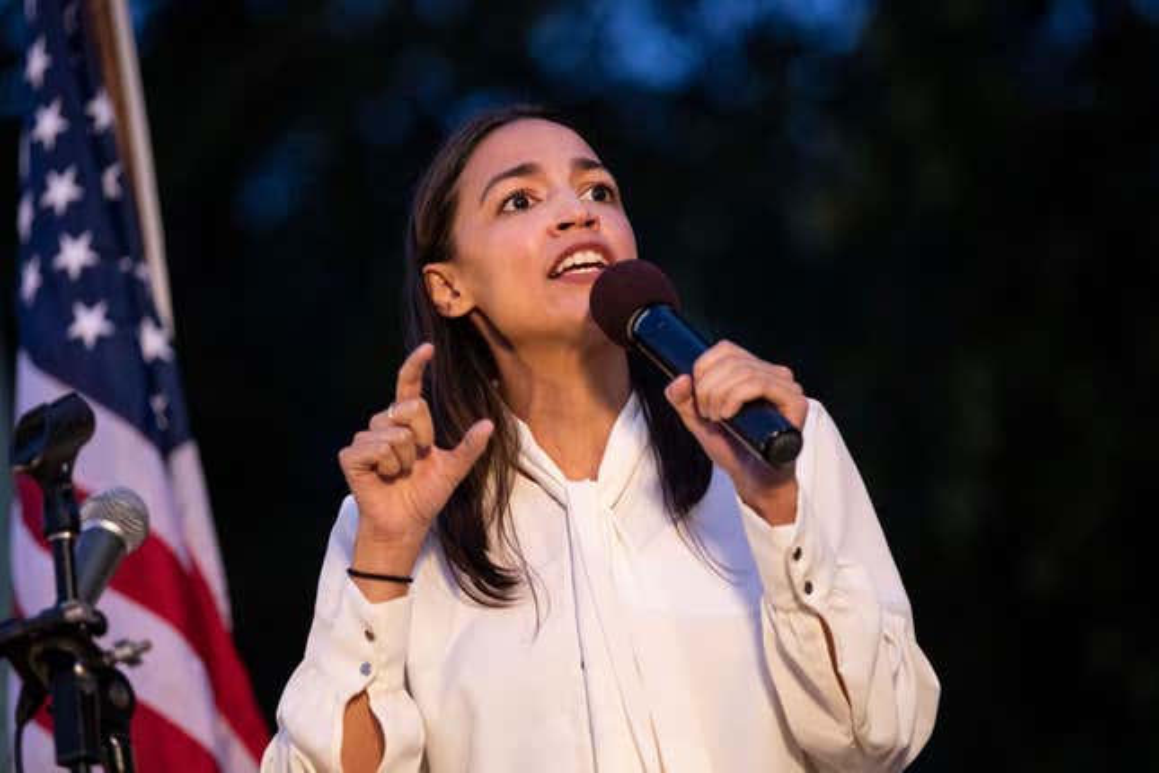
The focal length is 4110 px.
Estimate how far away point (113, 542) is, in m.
6.42
